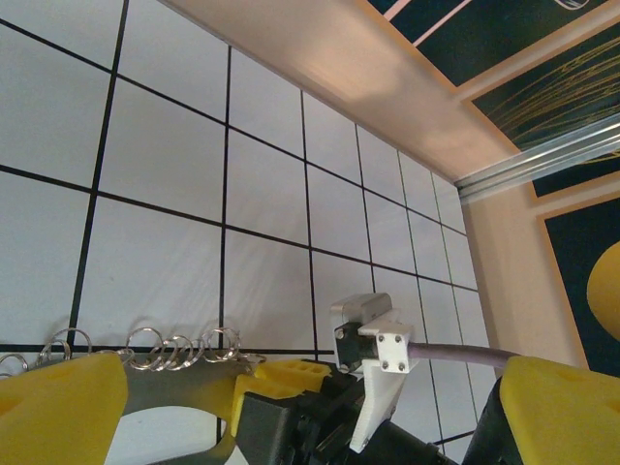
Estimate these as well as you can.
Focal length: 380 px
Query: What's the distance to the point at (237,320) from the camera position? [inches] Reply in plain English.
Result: The distance between the camera and the point at (237,320) comes out to 11.9 inches.
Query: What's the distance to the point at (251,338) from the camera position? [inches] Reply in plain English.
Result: The distance between the camera and the point at (251,338) comes out to 12.0 inches.
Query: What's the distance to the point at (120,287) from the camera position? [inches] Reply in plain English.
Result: The distance between the camera and the point at (120,287) comes out to 9.7 inches.
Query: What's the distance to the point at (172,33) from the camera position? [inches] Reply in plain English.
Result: The distance between the camera and the point at (172,33) comes out to 13.4 inches.
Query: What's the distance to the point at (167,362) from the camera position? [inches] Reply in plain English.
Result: The distance between the camera and the point at (167,362) comes out to 10.0 inches.
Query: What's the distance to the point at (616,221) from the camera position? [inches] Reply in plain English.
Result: The distance between the camera and the point at (616,221) comes out to 23.5 inches.
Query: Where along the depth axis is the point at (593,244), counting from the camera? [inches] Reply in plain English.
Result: The point at (593,244) appears at a camera distance of 24.1 inches.
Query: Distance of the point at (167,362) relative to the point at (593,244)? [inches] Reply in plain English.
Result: As the crow flies, the point at (593,244) to the point at (167,362) is 26.1 inches.
